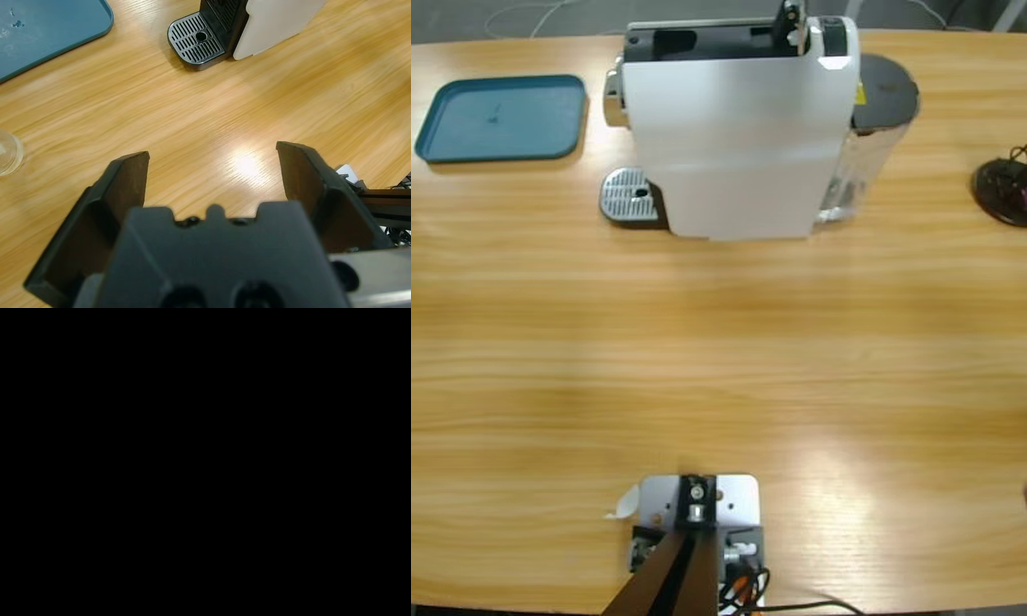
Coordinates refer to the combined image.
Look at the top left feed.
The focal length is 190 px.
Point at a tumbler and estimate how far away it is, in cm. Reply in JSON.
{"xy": [7, 154], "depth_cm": 25.7}
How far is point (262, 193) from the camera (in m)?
0.336
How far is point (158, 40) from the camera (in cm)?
32.9
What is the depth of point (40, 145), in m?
0.276
